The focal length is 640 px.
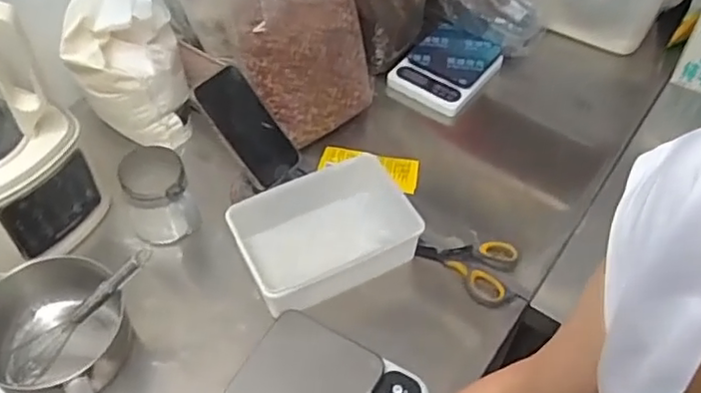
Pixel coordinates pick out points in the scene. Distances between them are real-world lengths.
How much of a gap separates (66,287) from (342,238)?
34.8 centimetres

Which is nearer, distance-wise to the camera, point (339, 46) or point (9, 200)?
point (9, 200)

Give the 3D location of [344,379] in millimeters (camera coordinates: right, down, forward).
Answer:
(-7, 203, 706)

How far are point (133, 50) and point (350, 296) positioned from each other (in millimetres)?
474

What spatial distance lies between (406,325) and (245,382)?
0.703 feet

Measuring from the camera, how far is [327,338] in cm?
73.0

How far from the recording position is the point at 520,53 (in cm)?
110.9

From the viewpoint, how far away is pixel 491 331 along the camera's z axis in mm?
788

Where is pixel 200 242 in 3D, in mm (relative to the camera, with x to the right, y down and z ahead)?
(-208, 64, 881)

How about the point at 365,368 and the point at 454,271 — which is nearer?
the point at 365,368

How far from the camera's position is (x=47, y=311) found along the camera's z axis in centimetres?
76.8

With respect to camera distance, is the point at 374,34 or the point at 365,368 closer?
the point at 365,368

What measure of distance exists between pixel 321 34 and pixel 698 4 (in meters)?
0.681

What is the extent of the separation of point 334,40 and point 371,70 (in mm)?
195

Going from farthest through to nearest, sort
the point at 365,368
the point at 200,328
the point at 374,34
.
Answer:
the point at 374,34, the point at 200,328, the point at 365,368

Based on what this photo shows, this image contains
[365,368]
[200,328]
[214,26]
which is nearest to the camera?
[365,368]

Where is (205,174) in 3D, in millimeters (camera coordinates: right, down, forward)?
(-218, -34, 956)

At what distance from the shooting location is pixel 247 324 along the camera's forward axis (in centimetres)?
77.0

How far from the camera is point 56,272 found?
0.741 m

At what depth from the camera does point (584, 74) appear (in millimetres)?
1140

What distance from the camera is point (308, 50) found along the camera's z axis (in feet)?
2.847

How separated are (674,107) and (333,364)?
0.776 meters

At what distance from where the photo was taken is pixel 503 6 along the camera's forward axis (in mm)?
1088
